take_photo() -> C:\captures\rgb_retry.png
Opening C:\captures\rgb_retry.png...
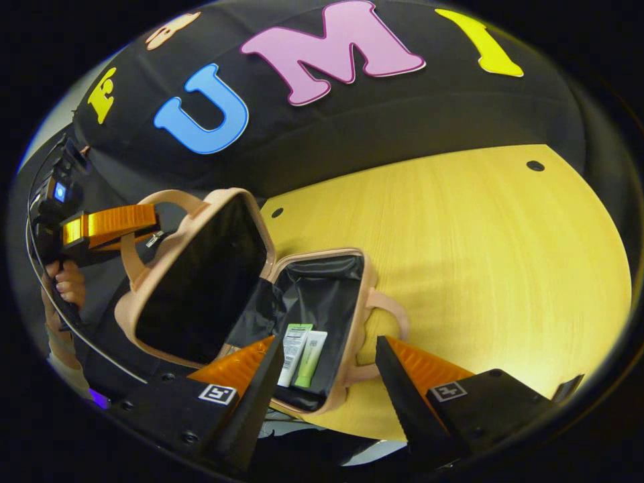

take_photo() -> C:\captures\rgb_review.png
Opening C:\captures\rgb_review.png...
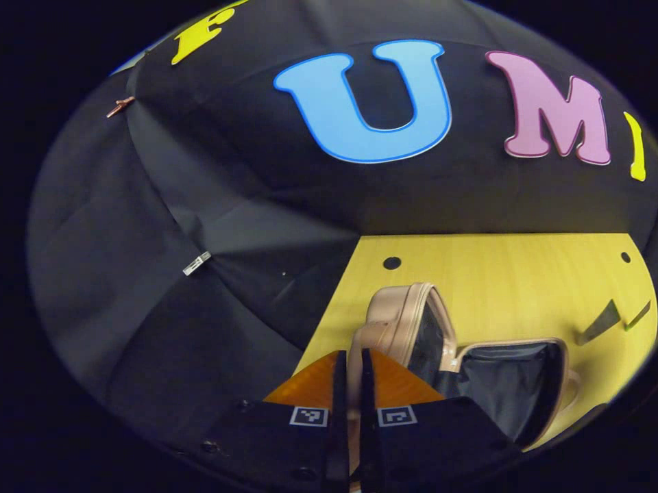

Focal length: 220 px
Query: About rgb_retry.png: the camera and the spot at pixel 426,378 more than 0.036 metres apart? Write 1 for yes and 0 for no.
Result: 1
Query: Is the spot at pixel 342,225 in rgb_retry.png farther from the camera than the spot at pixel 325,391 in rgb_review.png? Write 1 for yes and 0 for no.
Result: 1
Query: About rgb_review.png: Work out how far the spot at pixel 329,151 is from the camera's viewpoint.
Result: approximately 0.466 metres
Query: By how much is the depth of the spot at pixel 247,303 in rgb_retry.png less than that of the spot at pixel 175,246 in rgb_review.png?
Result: 0.139 metres
